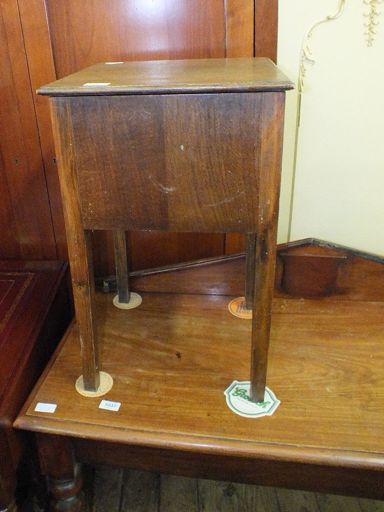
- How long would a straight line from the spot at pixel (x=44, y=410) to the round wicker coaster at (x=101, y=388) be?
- around 0.13 metres
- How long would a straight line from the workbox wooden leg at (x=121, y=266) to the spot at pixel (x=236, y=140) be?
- around 0.65 metres
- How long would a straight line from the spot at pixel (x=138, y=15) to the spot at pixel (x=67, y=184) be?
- around 0.57 metres
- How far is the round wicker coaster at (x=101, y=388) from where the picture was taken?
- around 1.55 metres
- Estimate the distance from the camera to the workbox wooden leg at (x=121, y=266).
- around 1.82 metres
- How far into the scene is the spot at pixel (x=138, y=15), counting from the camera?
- around 1.70 metres
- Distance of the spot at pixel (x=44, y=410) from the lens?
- around 1.48 metres
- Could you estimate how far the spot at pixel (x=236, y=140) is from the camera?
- around 1.27 metres
